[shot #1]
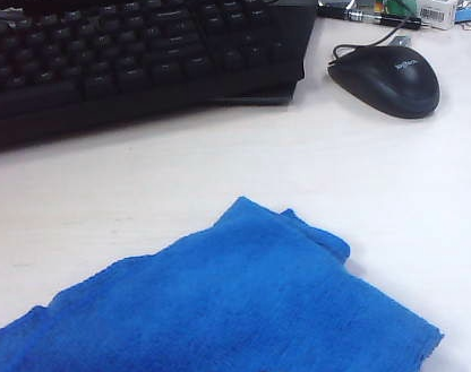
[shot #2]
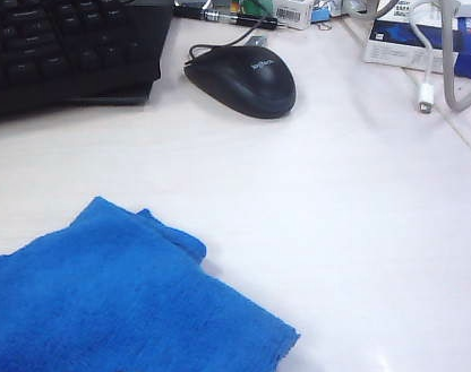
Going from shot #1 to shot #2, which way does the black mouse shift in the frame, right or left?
Left.
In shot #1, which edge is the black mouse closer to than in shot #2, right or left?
Right.
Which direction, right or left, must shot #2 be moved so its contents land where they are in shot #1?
Right.
